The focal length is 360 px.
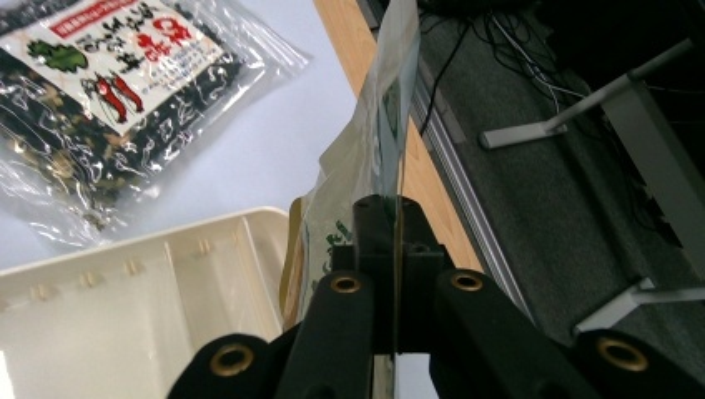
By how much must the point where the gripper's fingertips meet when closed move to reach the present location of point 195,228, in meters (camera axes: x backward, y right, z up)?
(-0.129, -0.114, -0.013)

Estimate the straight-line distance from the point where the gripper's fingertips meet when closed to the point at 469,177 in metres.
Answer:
1.310

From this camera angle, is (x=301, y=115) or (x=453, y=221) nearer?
(x=301, y=115)

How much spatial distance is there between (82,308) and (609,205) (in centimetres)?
189.9

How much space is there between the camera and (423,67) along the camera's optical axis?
1.447 m

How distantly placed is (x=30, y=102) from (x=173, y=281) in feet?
0.519

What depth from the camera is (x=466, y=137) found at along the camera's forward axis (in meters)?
1.407

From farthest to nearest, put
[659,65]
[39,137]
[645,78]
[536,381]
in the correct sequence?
[645,78], [659,65], [39,137], [536,381]

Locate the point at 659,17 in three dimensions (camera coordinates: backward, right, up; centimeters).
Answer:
(-141.6, 121.0, 71.8)

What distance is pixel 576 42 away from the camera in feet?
5.644

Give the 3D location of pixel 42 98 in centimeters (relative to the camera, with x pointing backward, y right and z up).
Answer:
(-25.1, -21.7, 7.1)

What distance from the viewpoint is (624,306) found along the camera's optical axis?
4.511ft

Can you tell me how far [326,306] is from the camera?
2.53 inches

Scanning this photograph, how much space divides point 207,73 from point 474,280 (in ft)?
1.023

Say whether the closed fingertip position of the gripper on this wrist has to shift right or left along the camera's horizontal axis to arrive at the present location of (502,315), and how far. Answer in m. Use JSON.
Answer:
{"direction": "right", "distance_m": 0.017}

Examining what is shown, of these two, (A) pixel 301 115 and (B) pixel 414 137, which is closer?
(A) pixel 301 115

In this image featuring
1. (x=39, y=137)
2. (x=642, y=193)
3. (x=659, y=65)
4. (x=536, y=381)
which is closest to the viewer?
(x=536, y=381)

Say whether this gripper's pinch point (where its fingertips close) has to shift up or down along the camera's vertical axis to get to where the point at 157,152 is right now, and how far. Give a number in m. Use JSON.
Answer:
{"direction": "up", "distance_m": 0.043}

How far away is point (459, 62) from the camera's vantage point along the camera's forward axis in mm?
1530

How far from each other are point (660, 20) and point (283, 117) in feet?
5.834

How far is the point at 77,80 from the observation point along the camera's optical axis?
0.865ft

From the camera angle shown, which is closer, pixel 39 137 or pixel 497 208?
pixel 39 137

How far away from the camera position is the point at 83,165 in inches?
10.01

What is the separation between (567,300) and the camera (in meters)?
1.331

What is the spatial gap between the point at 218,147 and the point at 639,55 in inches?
74.31

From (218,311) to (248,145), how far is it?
14.6 centimetres

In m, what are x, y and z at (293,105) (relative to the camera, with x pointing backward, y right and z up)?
(-0.361, -0.058, 0.094)
